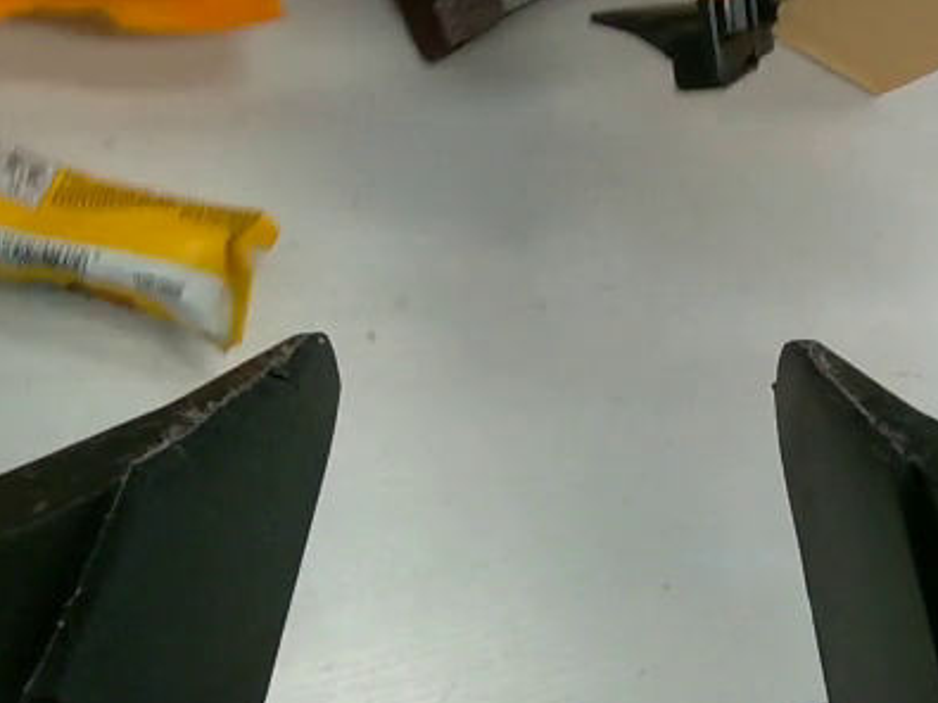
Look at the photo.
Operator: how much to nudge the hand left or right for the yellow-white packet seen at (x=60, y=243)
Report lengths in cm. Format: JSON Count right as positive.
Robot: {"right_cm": -16.2}
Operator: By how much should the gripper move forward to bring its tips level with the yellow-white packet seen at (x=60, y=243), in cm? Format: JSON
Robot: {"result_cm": 10.6}
